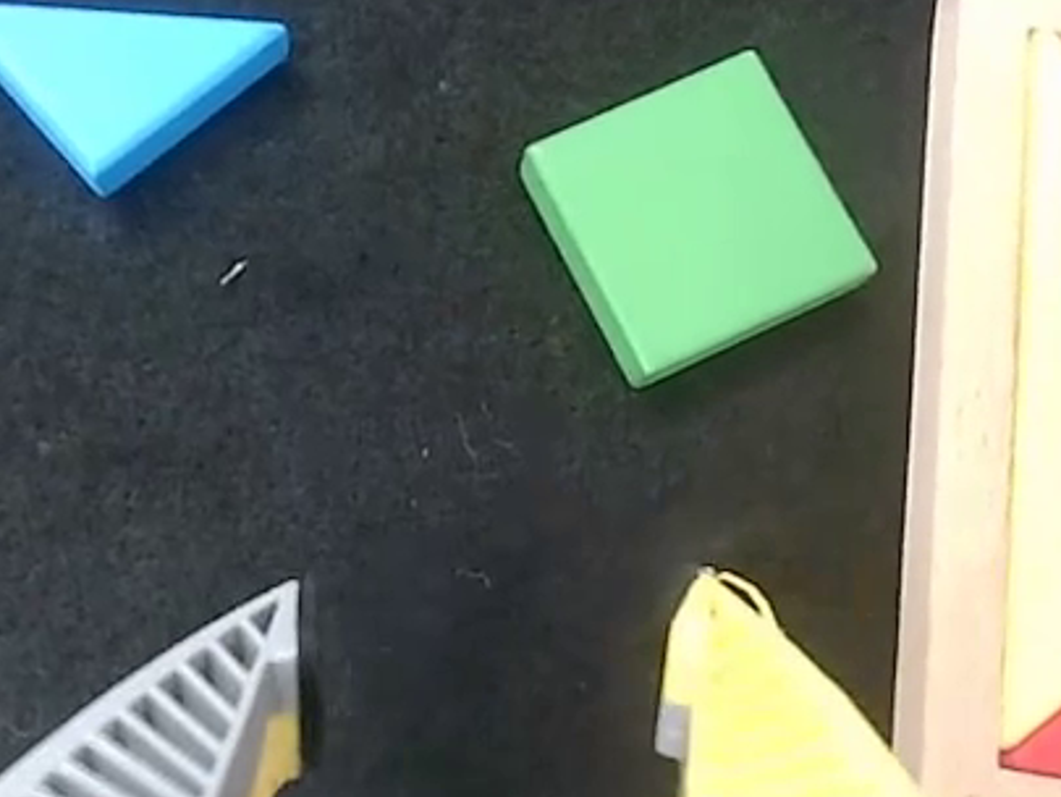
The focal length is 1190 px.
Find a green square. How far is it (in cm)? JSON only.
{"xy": [698, 211], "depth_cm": 15.6}
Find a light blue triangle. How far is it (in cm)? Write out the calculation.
Position in the image: (113, 74)
Endpoints: (103, 195), (116, 12)
Apparent size = √((116 − 103)² + (195 − 12)²) = 183 px
True size ≈ 2.5 cm
Depth = focal length × true size ÷ apparent size = 1190 × 2.5 ÷ 183 = 16.3 cm
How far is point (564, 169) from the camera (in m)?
0.157
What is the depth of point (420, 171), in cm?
16.6
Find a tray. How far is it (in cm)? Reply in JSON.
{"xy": [954, 399], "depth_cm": 15.5}
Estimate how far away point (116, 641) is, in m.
0.154
